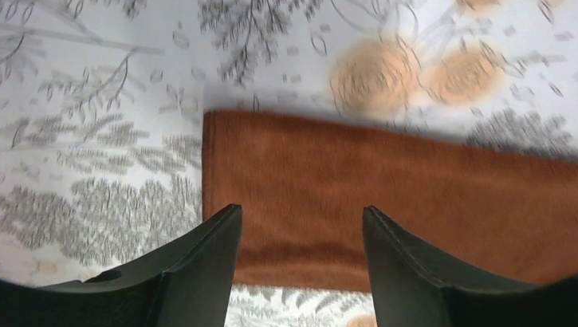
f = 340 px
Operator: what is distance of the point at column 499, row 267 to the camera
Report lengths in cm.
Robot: It's 23.1 centimeters away.
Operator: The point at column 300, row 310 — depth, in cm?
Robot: Approximately 28.3 centimeters.
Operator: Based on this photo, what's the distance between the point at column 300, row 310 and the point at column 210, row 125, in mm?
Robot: It's about 188 millimeters.
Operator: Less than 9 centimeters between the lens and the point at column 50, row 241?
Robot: no
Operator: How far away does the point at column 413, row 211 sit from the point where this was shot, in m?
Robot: It's 0.196 meters away.
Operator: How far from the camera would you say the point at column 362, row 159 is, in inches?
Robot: It's 7.0 inches away.
